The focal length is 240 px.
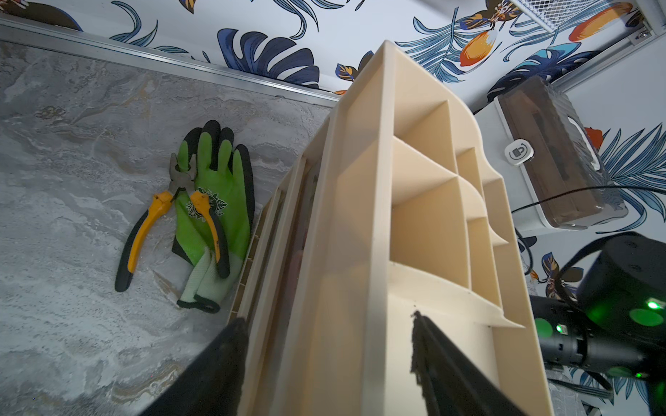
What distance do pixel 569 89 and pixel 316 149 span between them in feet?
2.711

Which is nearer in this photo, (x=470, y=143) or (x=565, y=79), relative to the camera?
(x=470, y=143)

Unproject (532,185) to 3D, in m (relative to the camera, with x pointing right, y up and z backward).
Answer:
(0.440, 0.049, -0.534)

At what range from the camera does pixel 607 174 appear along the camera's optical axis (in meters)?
0.549

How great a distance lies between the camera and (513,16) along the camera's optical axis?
44.5cm

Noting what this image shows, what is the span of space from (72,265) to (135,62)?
0.881 ft

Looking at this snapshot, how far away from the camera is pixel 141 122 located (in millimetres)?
316

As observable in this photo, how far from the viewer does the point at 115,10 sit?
0.319 m

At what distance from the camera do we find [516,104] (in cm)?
57.4

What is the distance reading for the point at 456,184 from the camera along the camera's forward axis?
14.4 centimetres

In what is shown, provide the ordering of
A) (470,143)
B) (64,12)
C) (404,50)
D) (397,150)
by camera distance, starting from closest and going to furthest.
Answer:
(397,150) → (470,143) → (64,12) → (404,50)

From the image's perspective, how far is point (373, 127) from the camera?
0.356ft

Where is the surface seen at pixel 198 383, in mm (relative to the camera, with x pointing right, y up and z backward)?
(-36, -43, -67)

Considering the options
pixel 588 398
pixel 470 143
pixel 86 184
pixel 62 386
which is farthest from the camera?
pixel 588 398

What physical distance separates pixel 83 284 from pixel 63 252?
0.037 metres

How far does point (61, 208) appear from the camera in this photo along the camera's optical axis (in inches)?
10.03

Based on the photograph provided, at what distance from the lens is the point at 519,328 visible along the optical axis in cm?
17.1

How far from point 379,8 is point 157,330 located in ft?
1.718

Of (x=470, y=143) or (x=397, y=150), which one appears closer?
(x=397, y=150)

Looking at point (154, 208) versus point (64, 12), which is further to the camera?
point (64, 12)

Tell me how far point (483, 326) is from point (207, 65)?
1.626 feet

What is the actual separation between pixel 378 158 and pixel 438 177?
0.063 m

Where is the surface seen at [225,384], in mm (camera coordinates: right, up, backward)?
(-34, -53, -80)
